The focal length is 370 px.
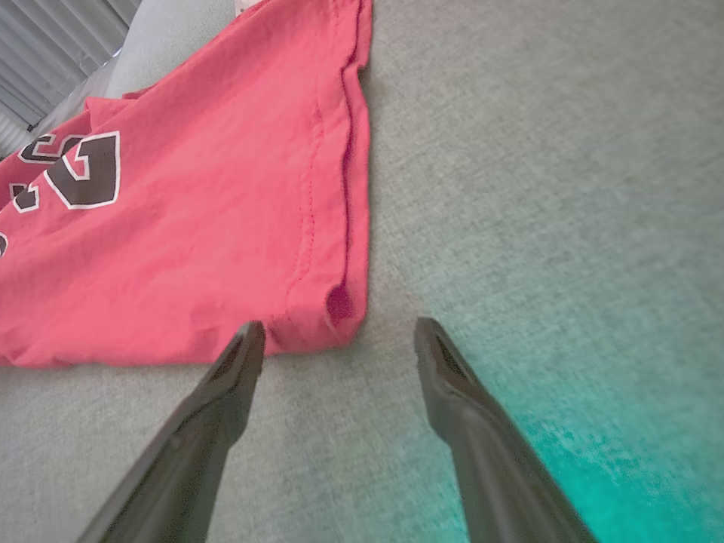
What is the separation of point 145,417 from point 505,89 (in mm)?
165

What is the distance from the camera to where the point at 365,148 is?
14.0 centimetres

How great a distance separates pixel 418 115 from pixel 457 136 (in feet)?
0.07

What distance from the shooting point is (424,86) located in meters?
0.14

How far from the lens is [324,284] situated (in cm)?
11.1

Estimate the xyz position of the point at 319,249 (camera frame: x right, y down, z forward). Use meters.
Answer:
(-0.014, -0.007, 0.122)

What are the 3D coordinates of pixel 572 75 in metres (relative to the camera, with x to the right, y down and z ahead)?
(0.064, -0.060, 0.121)

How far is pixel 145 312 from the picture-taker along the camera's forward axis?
142mm

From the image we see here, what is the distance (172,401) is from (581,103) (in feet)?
0.52

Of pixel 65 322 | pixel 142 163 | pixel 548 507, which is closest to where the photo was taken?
pixel 548 507

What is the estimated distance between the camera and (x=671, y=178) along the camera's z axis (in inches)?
3.75

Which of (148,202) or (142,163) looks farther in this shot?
(142,163)

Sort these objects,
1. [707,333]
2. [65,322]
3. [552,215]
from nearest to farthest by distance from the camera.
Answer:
[707,333], [552,215], [65,322]

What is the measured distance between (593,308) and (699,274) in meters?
0.02

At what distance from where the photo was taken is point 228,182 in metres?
0.16

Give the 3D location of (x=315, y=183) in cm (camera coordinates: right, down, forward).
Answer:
(-1.7, -3.2, 13.7)

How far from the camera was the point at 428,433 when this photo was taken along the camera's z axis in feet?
0.29

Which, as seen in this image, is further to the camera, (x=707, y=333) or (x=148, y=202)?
(x=148, y=202)

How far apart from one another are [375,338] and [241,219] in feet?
0.26

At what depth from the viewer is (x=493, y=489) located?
6.2cm

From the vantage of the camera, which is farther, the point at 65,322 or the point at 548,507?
the point at 65,322

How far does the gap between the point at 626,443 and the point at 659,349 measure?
0.02 metres

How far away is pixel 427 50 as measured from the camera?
155mm
